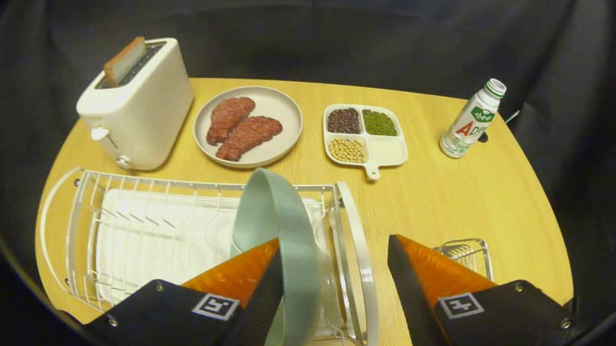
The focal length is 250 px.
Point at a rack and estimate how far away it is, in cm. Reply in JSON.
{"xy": [151, 239], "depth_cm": 26.3}
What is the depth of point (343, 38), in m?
0.570
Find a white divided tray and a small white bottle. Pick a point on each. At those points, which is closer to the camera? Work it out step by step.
White divided tray: pixel (387, 150), depth ≈ 44.9 cm
Small white bottle: pixel (472, 120), depth ≈ 40.0 cm
Depths: 40.0 < 44.9
Answer: small white bottle
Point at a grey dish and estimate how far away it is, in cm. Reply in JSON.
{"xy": [287, 120], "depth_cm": 46.4}
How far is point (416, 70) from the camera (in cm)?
66.9
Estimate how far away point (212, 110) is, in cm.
44.8
